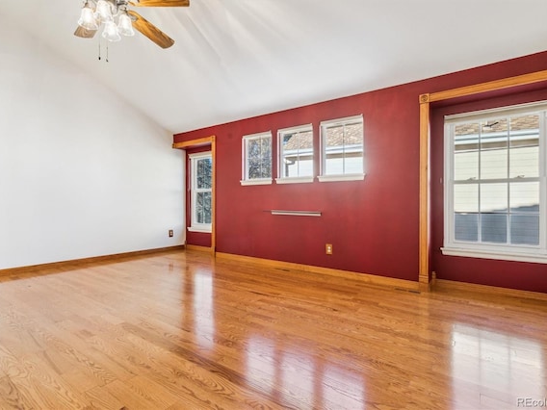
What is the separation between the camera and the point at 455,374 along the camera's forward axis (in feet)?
5.45

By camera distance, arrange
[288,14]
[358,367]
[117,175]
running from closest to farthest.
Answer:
[358,367]
[288,14]
[117,175]

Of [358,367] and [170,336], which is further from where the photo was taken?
[170,336]

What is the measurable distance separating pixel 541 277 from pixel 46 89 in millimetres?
6496

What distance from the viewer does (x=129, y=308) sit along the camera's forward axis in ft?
8.82

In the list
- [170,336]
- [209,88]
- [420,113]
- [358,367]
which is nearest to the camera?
[358,367]

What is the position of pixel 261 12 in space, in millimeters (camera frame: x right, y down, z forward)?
(-116, -1826, 2819)

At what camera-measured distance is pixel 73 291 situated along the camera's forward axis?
3210mm

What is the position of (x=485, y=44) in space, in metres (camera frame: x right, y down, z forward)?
(1.89, -1.43, 2.67)

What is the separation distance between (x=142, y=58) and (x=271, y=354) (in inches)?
156

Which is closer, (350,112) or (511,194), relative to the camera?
(511,194)

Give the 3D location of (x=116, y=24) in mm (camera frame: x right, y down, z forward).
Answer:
(-1324, -1516, 2479)

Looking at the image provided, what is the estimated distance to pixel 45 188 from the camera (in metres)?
4.23

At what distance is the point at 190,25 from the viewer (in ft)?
10.5

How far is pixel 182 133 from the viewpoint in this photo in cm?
577

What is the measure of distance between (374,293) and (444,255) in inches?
39.0

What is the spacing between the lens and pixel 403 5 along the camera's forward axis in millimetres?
2449

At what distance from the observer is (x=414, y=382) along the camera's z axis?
1577mm

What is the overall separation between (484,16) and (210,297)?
3432 millimetres

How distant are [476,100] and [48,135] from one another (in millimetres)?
5531

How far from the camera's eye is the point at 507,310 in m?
2.65

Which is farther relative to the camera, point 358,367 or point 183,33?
point 183,33

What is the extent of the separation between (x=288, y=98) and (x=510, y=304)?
3368 mm
